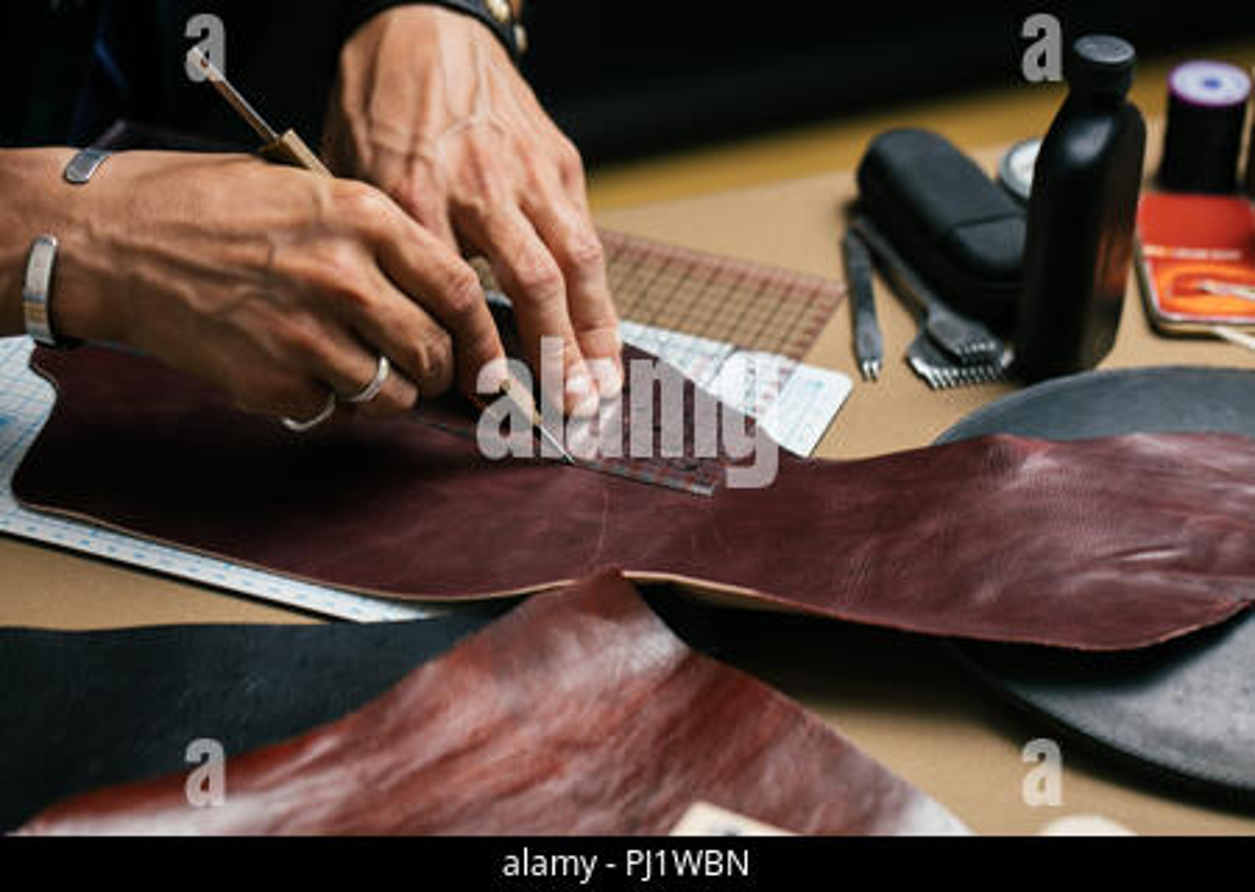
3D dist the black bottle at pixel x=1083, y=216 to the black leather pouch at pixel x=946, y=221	114 mm.
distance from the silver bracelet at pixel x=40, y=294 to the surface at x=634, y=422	287 mm.
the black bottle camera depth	1112 mm.
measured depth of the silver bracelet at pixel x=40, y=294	1057 mm.
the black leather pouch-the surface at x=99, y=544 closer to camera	The surface at x=99, y=544.
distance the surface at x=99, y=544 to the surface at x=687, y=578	279 mm.
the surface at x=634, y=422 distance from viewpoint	1100 mm.
